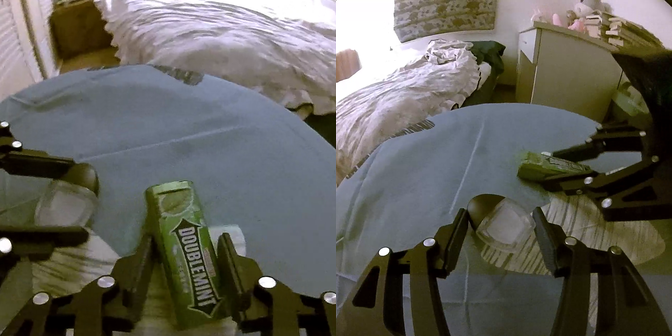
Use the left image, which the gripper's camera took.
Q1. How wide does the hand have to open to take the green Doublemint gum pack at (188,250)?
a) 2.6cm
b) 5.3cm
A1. a) 2.6cm

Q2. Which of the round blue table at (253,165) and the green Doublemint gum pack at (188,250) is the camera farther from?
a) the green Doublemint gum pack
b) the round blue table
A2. b) the round blue table

